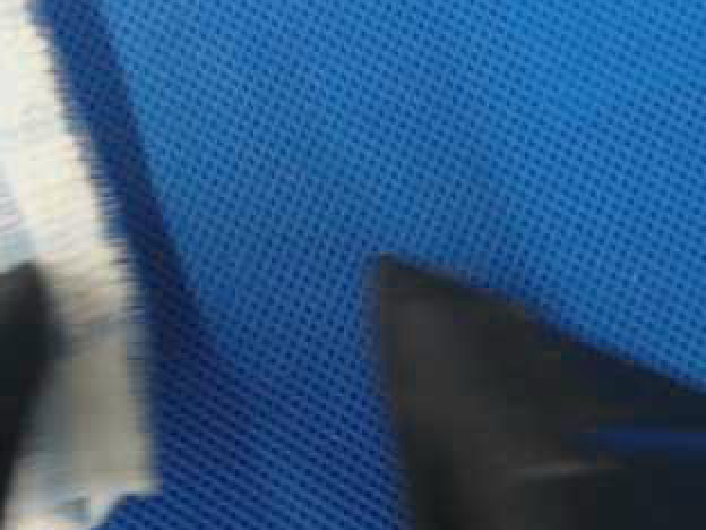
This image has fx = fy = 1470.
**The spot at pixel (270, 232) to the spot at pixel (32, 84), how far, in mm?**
31 mm

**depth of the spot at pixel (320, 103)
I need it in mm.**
166 mm

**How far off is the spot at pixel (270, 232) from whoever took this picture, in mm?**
164 mm

